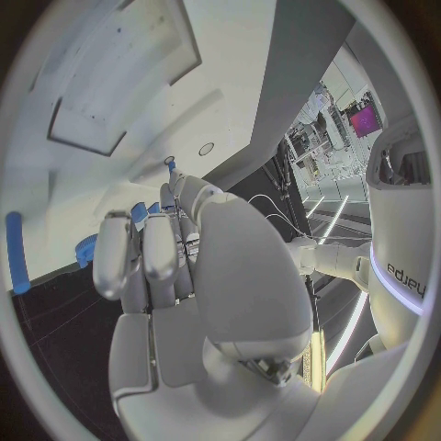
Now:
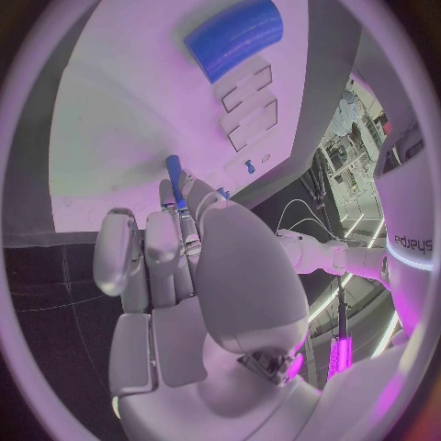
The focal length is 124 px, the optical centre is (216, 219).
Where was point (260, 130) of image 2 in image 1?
[150, 90]
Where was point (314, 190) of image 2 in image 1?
[278, 180]
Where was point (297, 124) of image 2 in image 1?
[260, 91]
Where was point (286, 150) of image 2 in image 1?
[242, 135]
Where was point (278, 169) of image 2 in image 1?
[234, 161]
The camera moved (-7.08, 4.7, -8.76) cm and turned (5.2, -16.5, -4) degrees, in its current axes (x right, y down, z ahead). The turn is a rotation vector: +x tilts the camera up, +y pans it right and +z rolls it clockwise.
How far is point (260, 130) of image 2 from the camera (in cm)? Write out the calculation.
Match in image 1: (150, 90)
Lens distortion: too large to triangulate
Estimated depth ≈ 13.8 cm
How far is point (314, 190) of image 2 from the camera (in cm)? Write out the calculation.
Match in image 1: (278, 180)
Lens distortion: too large to triangulate
Estimated depth ≈ 64.0 cm
